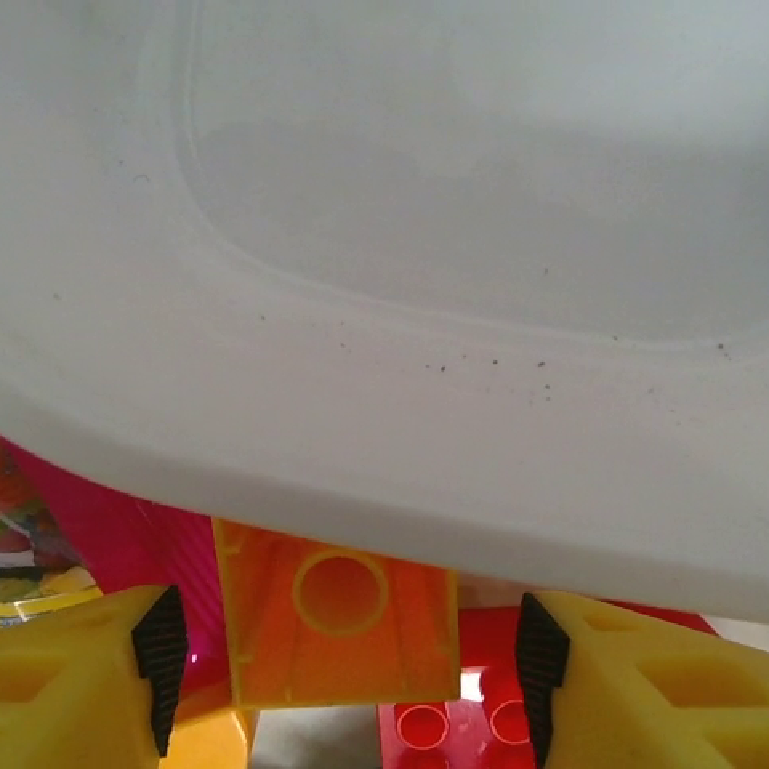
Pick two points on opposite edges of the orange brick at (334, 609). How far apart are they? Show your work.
Physical span: about 3.2 cm
Edges: (225, 614), (457, 605)
Span in pixels = sqrt((457 - 225)^2 + (614 - 605)^2) = 232 px
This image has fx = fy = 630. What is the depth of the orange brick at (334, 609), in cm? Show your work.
Depth = focal length * physical span / span in pixels = 630 * 3.2 / 232 = 8.7 cm
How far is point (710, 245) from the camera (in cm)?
11.3
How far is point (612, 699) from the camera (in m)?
0.063
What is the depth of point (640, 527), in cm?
12.6
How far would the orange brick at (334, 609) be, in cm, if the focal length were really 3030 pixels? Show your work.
Depth = focal length * physical span / span in pixels = 3030 * 3.2 / 232 = 41.8 cm
